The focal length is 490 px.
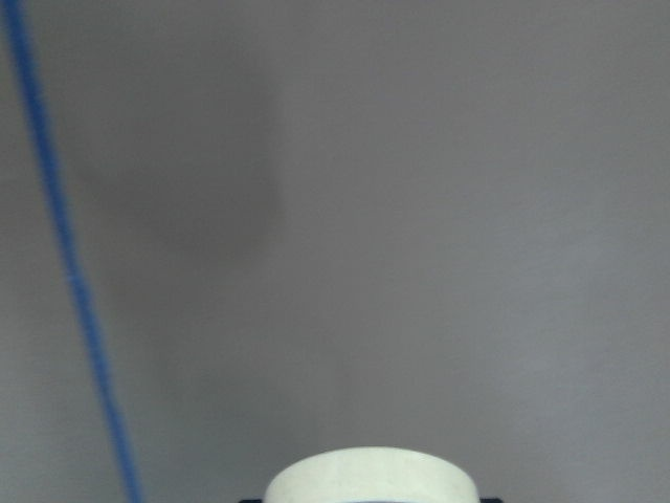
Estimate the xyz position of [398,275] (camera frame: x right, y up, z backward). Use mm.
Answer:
(36, -12, -273)

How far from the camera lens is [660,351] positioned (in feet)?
0.95

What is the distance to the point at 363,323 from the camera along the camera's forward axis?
285 millimetres

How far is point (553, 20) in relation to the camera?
8.70 inches

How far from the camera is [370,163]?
0.823 ft

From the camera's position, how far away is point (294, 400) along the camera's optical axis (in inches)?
12.02

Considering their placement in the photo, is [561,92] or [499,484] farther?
[499,484]

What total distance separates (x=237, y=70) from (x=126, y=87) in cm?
5.6

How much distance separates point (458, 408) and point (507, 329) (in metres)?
0.06

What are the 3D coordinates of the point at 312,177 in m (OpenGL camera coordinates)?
(-0.012, 0.040, -0.254)

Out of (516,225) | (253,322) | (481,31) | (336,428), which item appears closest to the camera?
(481,31)

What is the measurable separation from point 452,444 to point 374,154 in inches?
7.80

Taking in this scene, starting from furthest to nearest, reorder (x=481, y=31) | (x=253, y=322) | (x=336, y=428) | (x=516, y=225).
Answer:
(x=336, y=428)
(x=253, y=322)
(x=516, y=225)
(x=481, y=31)

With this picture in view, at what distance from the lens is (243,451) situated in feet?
1.05

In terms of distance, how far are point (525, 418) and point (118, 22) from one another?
1.053 feet

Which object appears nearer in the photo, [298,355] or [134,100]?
[134,100]

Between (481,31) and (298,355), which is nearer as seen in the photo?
(481,31)

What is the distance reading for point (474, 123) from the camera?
24.3 cm

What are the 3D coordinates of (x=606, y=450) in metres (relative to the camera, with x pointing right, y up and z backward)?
(0.180, -0.130, -0.321)

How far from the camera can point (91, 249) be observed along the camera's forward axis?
10.56 inches

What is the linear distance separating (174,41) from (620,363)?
0.31 meters

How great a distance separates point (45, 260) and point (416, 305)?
210 millimetres

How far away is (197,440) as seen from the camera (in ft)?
1.04
